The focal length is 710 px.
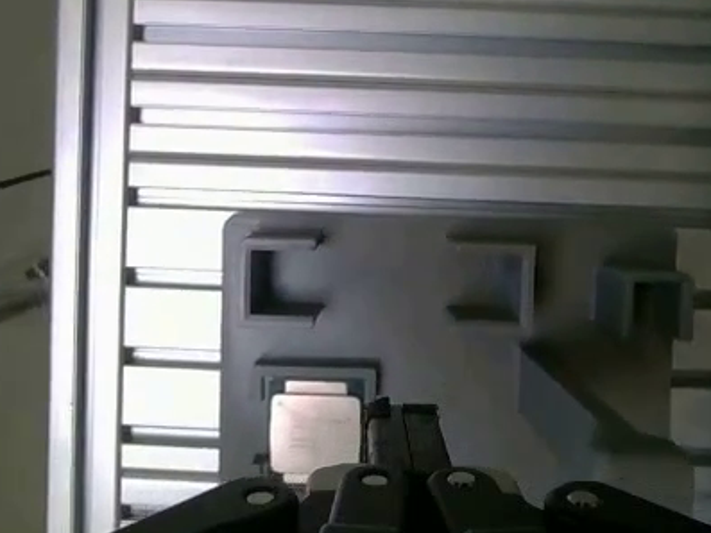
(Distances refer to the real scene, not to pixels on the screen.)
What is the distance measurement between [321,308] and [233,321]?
43 mm

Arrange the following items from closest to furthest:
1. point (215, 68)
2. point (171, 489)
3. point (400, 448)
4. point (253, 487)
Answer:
point (253, 487)
point (400, 448)
point (215, 68)
point (171, 489)

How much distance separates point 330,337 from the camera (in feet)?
1.126

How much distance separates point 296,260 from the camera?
0.340m

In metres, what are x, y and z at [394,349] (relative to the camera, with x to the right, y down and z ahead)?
(0.019, 0.039, 0.344)

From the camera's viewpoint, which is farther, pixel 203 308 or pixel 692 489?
pixel 203 308

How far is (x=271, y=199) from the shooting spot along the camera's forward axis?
34.4 centimetres

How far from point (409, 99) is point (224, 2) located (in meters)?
0.101

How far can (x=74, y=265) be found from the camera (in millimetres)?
346

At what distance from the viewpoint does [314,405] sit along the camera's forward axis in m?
0.332

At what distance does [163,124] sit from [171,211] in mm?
43

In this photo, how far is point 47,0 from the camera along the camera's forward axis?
3.655 ft

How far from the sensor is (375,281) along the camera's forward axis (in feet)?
1.116

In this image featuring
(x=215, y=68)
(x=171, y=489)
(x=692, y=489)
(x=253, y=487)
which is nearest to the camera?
(x=253, y=487)

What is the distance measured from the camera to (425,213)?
0.345 meters

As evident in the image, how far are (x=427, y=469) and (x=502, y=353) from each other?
0.217m

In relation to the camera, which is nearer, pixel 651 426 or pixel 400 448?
pixel 400 448

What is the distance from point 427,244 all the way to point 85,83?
183mm

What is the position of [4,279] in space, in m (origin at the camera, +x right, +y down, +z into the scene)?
(-0.580, 0.022, 1.161)

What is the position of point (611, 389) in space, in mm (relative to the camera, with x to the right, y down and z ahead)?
(124, 59, 348)

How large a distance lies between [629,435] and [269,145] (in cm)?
20.6

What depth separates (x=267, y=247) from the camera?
30.1cm

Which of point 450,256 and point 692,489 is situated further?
point 450,256
